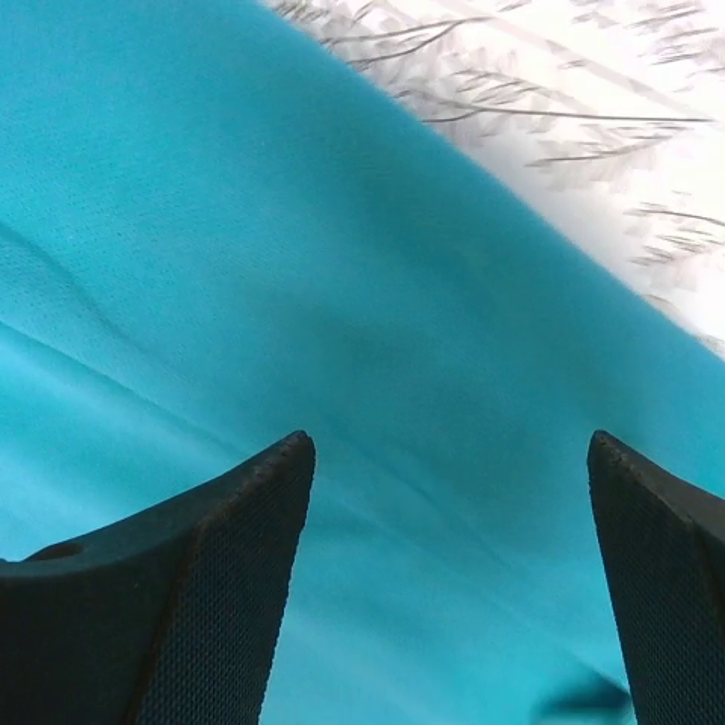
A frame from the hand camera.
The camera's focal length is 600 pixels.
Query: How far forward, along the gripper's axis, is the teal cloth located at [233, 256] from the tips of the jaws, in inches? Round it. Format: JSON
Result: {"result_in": 2}
